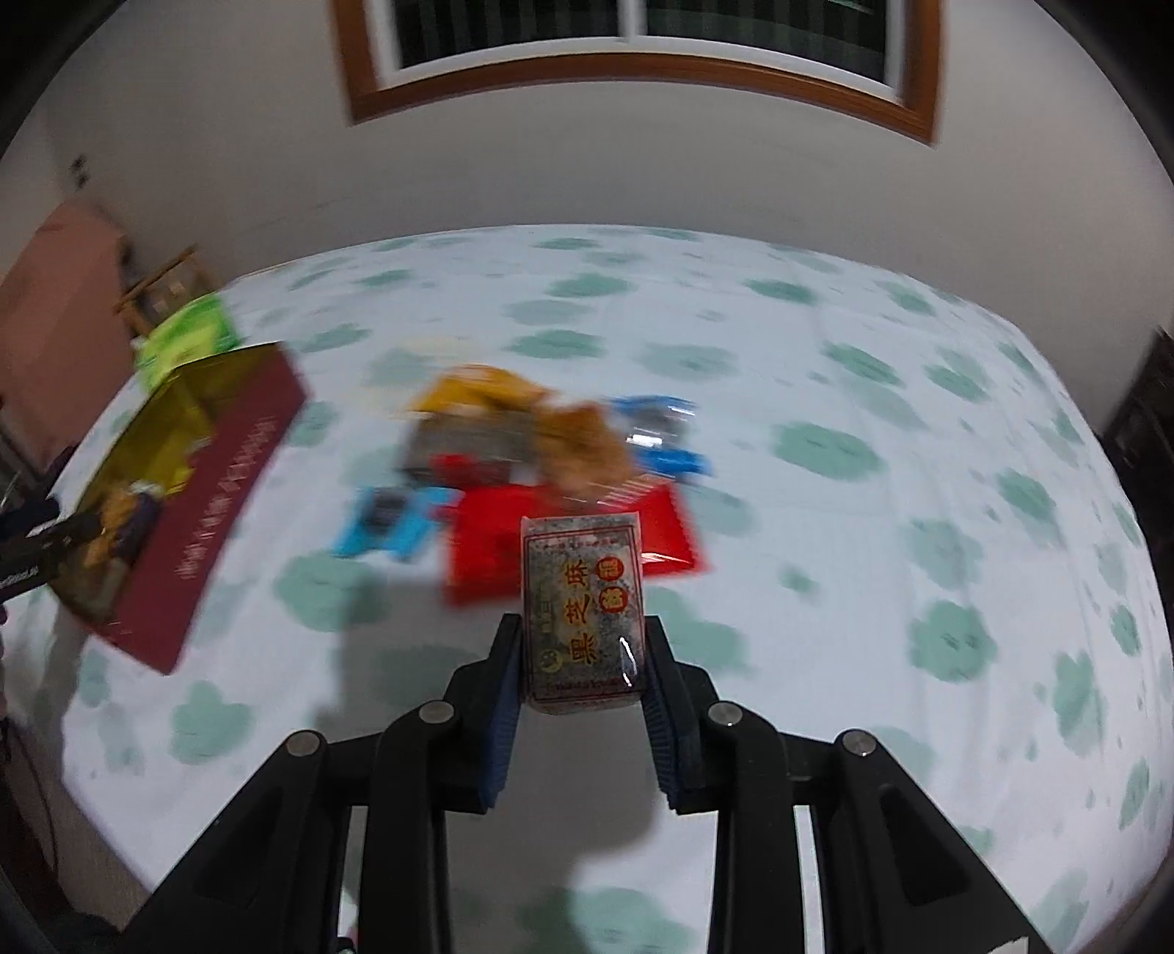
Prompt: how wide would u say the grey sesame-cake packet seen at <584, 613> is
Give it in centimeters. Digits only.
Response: 3.0

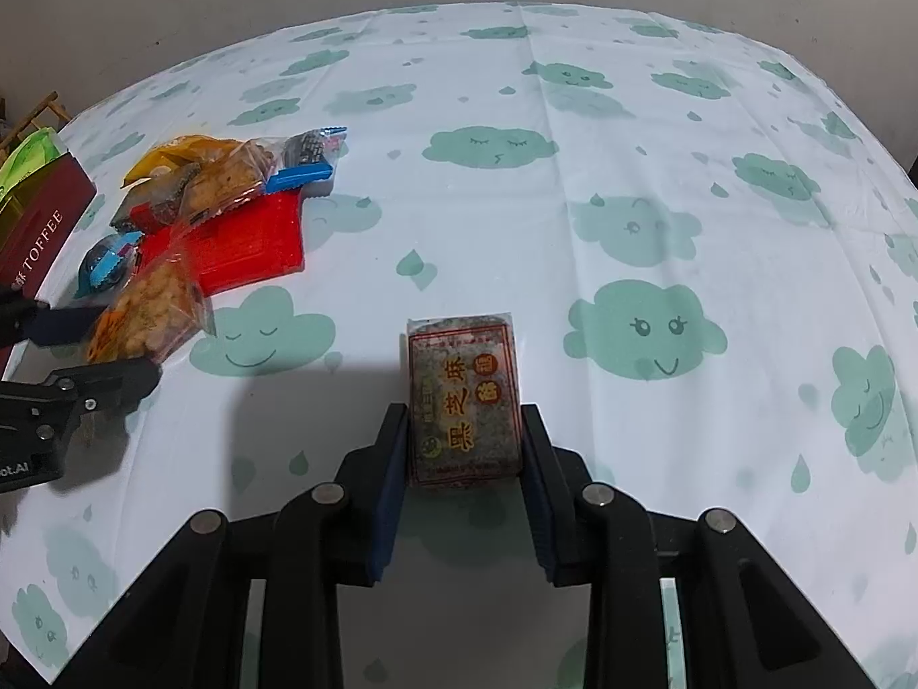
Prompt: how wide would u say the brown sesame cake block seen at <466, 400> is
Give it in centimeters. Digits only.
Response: 3.0

